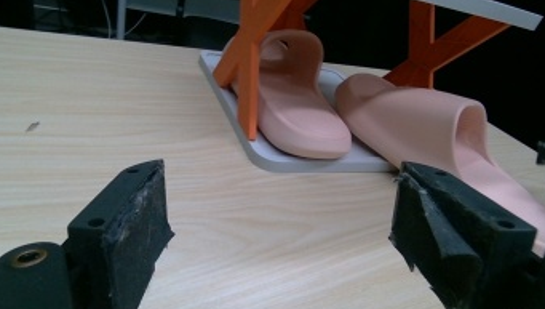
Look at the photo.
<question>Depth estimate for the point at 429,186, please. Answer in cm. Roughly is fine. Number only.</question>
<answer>9</answer>
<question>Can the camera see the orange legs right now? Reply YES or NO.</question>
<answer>YES.</answer>
